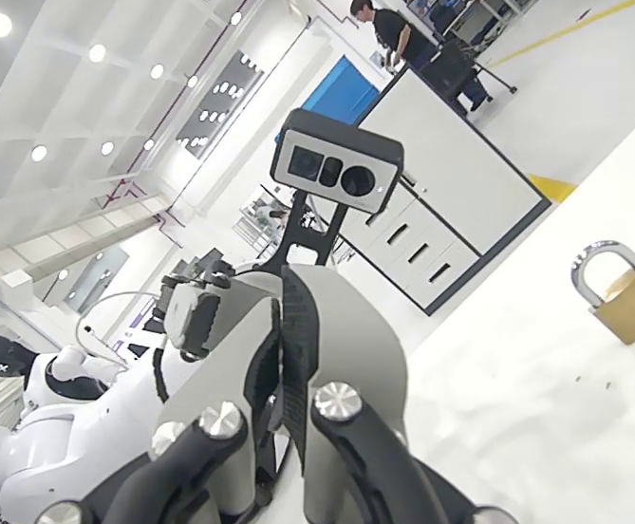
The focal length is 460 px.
the lock seen at (623,294) z distance from camera (feet) ... 0.9
the point at (51,239) z distance from camera (feet) ... 17.5
the point at (317,485) z distance from camera (feet) ... 0.3
the point at (309,241) z distance from camera (feet) ... 0.9
the point at (588,111) z distance from camera (feet) ... 8.5
the point at (572,63) z distance from camera (feet) ... 10.9
the point at (148,234) depth (feet) ... 19.4
